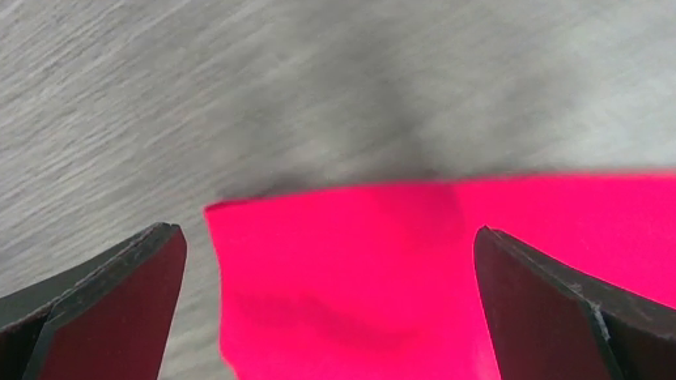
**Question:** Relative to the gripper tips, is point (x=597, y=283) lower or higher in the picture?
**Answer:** Lower.

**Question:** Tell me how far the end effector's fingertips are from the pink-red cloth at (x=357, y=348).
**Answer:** Approximately 0.064 metres.

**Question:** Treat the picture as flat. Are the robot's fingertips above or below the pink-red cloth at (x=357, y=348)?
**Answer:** Above.

